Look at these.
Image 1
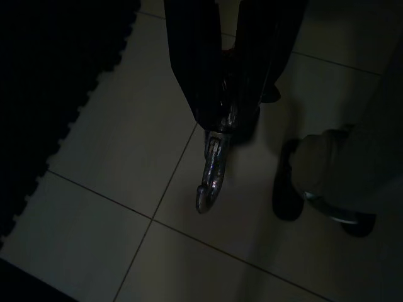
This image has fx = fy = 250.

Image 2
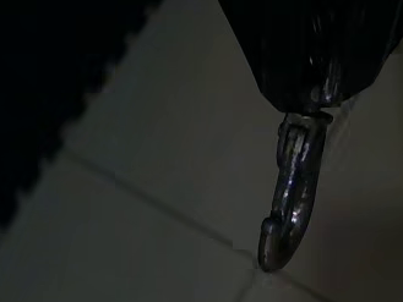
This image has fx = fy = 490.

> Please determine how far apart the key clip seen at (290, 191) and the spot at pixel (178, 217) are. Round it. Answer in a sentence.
My estimate is 61 cm.
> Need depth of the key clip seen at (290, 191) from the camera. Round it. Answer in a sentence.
It's roughly 10 cm from the lens.
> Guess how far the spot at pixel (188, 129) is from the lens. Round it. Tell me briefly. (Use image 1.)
Somewhere near 71 cm.
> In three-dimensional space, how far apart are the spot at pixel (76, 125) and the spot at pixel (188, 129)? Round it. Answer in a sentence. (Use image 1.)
It comes to 36 cm.
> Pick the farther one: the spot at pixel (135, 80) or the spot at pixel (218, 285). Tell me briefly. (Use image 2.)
The spot at pixel (135, 80), by depth.
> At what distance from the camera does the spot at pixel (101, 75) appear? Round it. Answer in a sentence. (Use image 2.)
Its depth is about 82 cm.
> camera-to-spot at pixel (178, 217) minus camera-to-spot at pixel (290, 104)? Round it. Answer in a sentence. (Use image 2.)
The spot at pixel (178, 217) is 61 cm farther back.
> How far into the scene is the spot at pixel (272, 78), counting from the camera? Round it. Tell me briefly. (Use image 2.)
9 cm from the camera.
